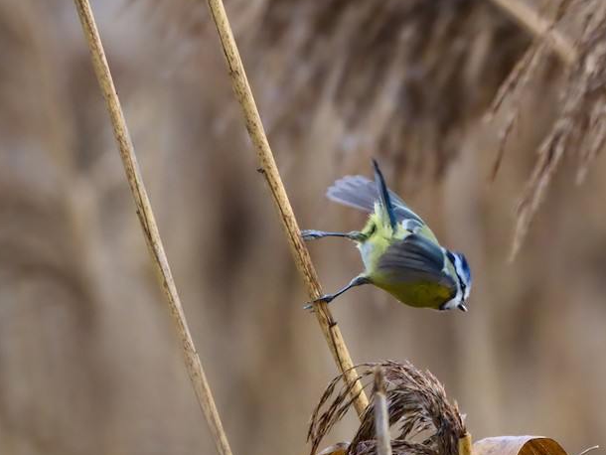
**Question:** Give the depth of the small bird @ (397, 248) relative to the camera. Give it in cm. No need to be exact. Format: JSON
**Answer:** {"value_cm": 86}

